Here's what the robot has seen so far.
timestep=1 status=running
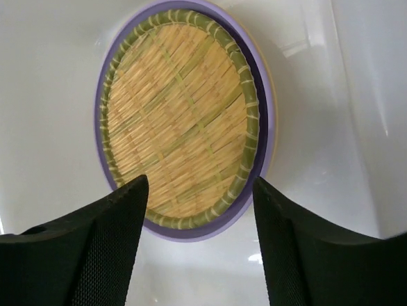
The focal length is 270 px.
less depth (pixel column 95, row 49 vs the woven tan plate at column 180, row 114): The woven tan plate at column 180, row 114
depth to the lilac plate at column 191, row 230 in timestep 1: 0.221 m
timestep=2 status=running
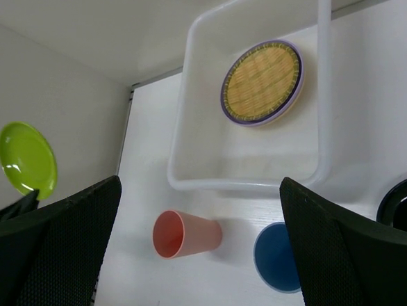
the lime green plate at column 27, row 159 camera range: 0.521 m
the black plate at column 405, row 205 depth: 0.368 m
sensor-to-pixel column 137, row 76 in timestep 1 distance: 0.250 m
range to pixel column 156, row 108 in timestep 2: 0.845 m
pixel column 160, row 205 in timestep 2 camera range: 0.724 m
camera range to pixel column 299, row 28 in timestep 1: 0.192 m
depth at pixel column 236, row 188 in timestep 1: 0.191 m
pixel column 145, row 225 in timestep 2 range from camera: 0.743 m
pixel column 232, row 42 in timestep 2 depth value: 0.642 m
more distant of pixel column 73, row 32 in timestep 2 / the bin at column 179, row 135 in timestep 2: Pixel column 73, row 32 in timestep 2
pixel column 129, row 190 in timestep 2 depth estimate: 0.832 m
